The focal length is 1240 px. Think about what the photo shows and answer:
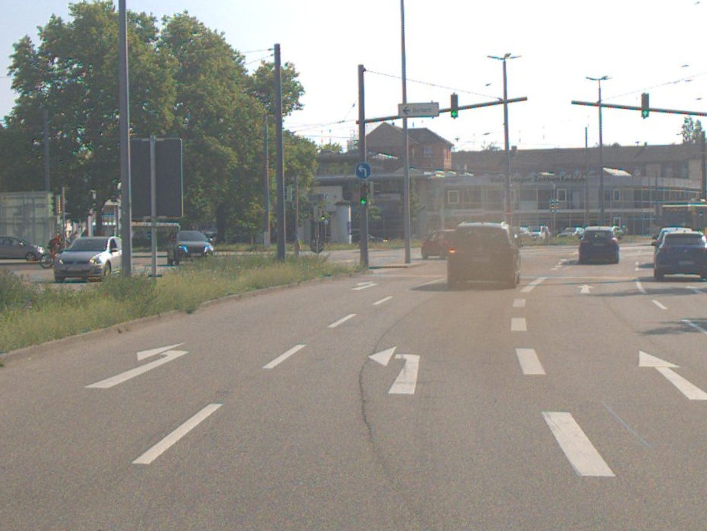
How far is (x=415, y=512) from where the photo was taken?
678cm

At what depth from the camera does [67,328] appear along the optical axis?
16790 mm

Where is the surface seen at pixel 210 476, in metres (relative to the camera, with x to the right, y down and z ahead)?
(-0.89, 1.25, 7.75)

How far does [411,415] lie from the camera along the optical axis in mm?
10460

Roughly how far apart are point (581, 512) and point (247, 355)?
8761mm

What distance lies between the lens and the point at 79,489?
733 cm

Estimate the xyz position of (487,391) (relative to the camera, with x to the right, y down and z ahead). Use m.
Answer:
(1.30, 1.17, 12.04)

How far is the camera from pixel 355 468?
8.15m

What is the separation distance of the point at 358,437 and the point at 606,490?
89.3 inches

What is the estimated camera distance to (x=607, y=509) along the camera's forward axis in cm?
710

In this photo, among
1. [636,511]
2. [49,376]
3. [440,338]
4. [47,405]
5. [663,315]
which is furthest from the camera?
[663,315]

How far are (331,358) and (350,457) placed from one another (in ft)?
21.7

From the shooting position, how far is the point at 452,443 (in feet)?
29.9

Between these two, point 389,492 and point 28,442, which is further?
point 28,442

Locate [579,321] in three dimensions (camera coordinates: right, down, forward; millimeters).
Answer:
(3903, 915, 21395)

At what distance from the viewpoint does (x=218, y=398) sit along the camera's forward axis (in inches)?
452

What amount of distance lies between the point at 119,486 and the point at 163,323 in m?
13.1

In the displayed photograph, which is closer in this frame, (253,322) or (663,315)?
(253,322)

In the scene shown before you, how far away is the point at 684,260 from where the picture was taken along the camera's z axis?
129ft

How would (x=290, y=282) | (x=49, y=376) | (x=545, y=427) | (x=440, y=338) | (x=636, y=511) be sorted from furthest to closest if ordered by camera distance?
(x=290, y=282) > (x=440, y=338) > (x=49, y=376) > (x=545, y=427) > (x=636, y=511)

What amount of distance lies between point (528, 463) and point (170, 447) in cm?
251

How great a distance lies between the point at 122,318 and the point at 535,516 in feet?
42.9

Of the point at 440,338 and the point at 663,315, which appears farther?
the point at 663,315
